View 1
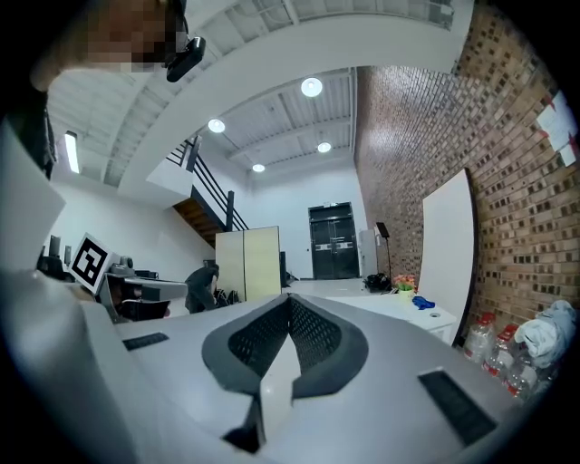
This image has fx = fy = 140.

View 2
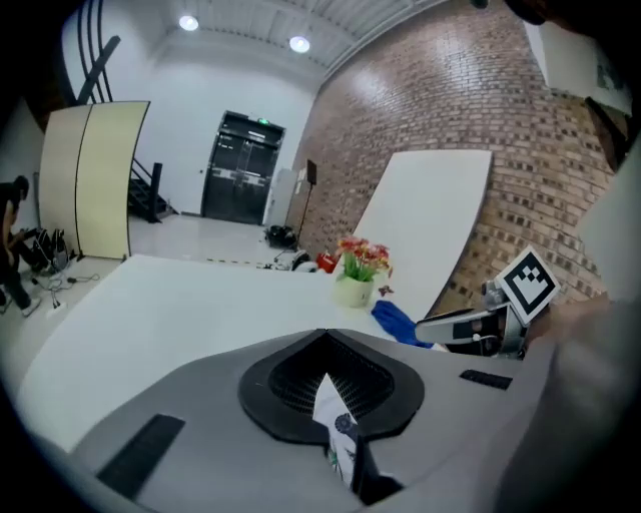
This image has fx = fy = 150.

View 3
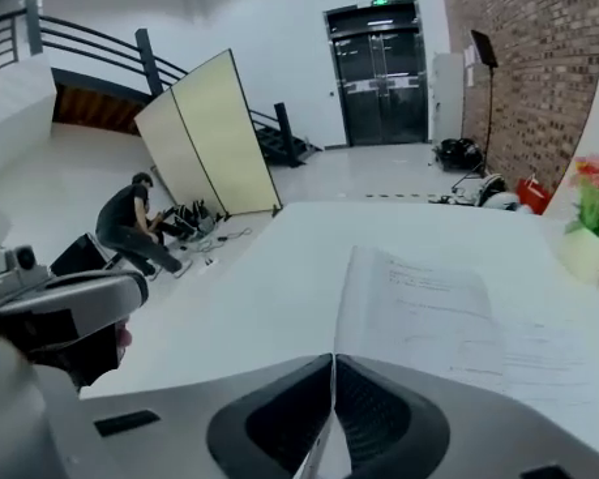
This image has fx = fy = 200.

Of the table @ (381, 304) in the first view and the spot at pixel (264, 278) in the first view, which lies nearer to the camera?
the table @ (381, 304) in the first view

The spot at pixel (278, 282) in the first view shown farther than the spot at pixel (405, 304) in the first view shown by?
Roughly 204 centimeters farther from the camera.

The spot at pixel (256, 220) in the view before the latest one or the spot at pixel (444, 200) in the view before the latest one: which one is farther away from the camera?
Farther: the spot at pixel (256, 220) in the view before the latest one

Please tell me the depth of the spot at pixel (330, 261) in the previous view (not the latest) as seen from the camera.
That's 190 centimeters.

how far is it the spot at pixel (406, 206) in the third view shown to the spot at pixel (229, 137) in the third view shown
Around 220 centimeters.

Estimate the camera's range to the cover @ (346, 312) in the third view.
That's 24 centimeters.

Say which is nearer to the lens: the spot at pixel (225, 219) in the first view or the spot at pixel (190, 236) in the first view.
That would be the spot at pixel (190, 236) in the first view.

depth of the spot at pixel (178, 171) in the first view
I'd estimate 233 centimeters.

